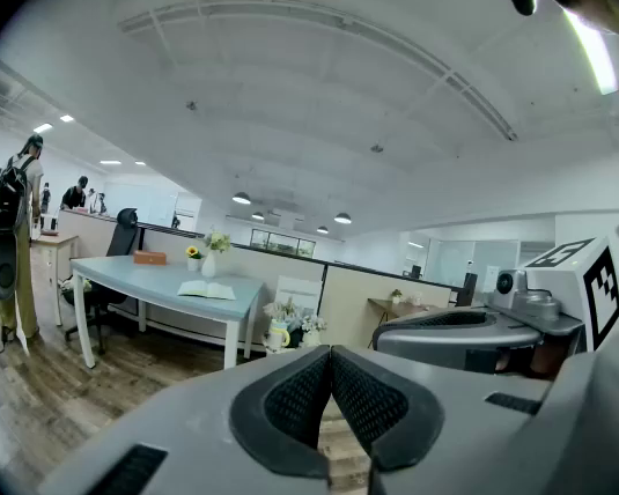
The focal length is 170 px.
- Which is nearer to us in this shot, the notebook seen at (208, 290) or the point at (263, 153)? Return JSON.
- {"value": "notebook seen at (208, 290)"}
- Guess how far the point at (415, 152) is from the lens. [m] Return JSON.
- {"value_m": 3.08}
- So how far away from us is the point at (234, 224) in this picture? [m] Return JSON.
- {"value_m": 6.37}
